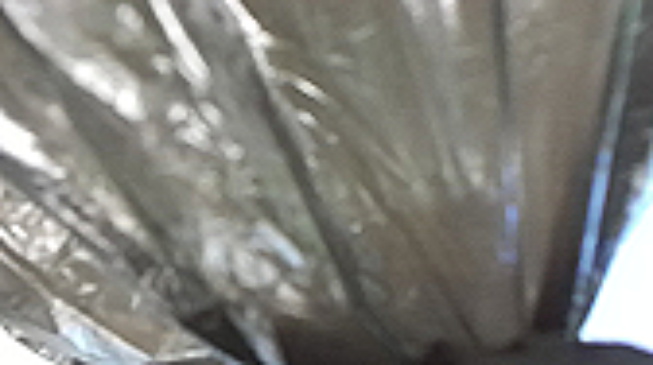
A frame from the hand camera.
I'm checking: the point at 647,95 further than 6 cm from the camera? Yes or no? yes
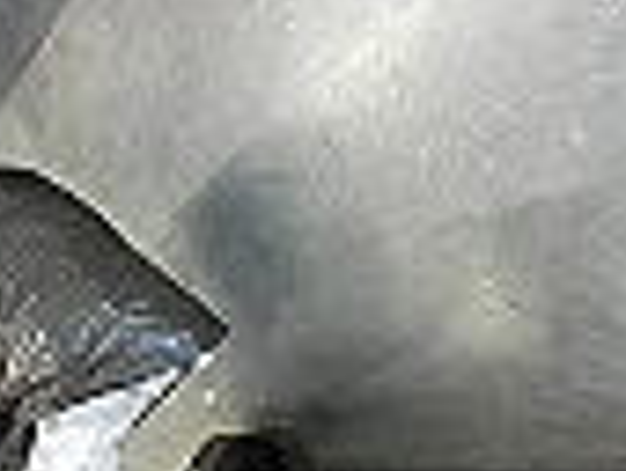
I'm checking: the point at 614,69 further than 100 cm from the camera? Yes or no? no
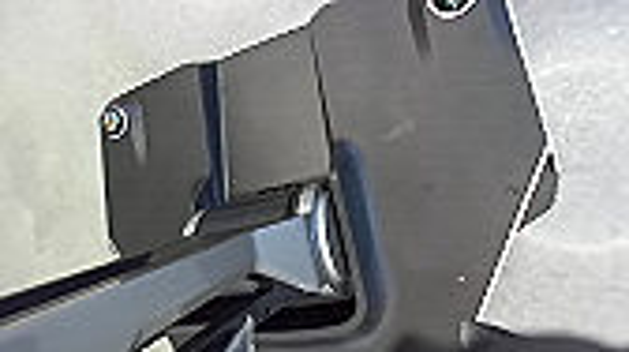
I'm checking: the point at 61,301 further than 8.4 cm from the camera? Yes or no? yes
